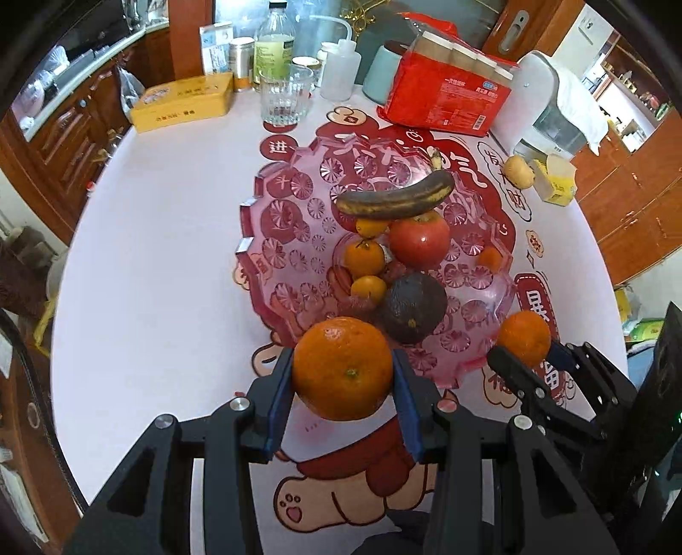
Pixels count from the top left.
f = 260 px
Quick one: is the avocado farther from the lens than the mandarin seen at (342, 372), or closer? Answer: farther
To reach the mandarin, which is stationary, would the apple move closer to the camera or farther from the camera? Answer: closer
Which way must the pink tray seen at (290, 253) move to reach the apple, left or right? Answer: right
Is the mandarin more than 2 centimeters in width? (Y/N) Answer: Y
